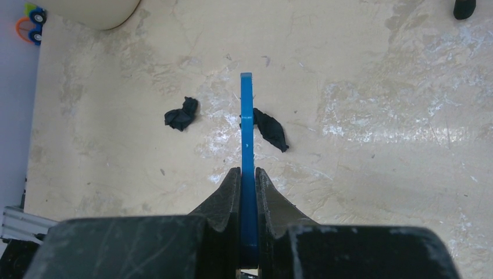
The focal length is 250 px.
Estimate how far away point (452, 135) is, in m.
0.300
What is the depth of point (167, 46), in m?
0.479
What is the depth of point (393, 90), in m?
0.327
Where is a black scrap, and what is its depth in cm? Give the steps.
Position in the image: (178, 117)
Opposite edges: (169, 125), (198, 101)
Apparent size = √((198 - 169)² + (125 - 101)²) = 38 px
Actual size ≈ 6.6 cm
Distance from the camera = focal length · actual size / apparent size = 250 · 6.6 / 38 = 43.4 cm
